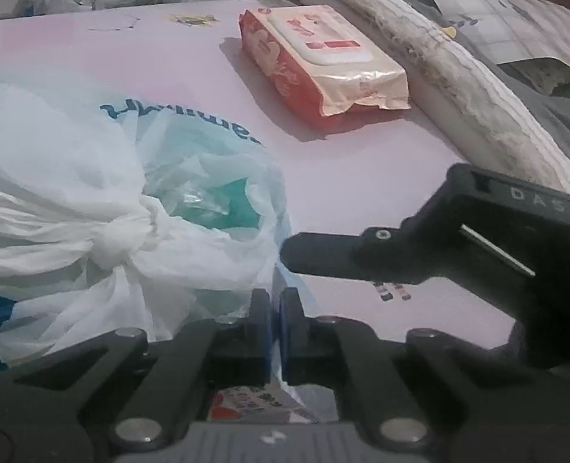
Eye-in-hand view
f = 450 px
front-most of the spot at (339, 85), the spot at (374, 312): the spot at (374, 312)
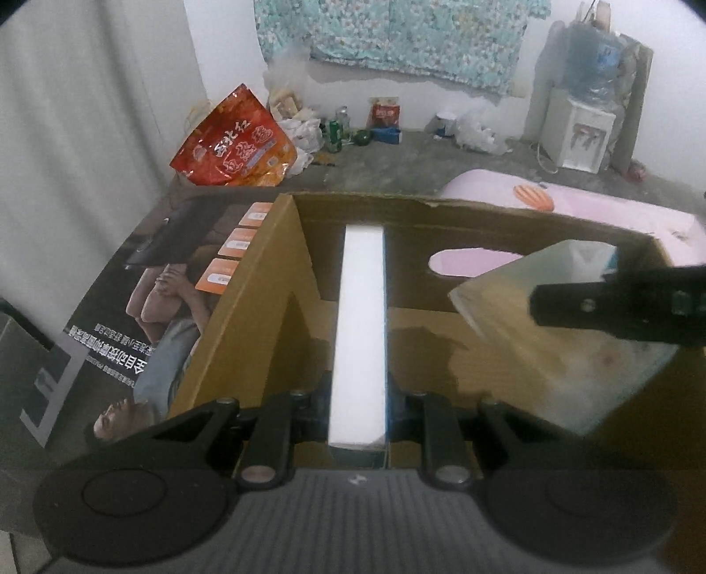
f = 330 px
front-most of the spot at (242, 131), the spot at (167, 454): the spot at (167, 454)
